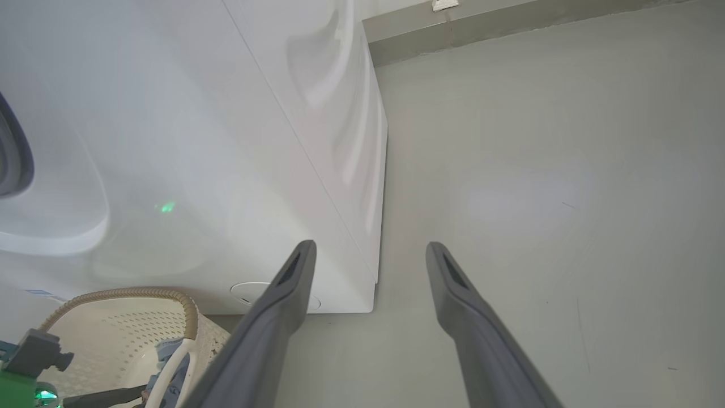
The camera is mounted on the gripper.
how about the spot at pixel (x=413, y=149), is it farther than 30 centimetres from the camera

Yes

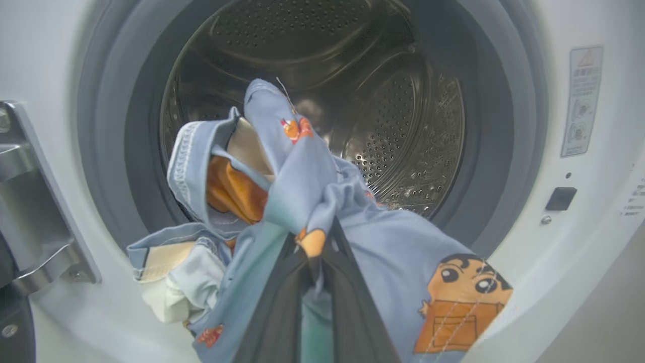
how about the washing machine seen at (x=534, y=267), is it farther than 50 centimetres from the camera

No

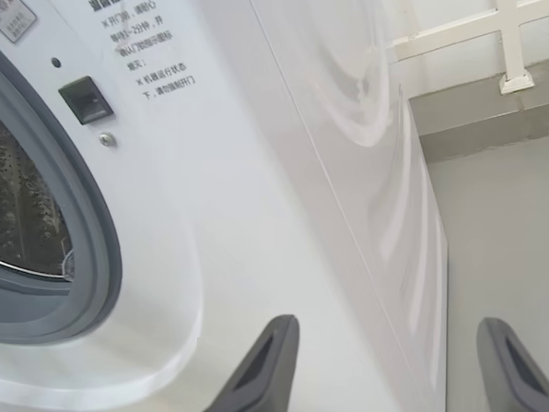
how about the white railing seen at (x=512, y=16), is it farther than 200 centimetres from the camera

No

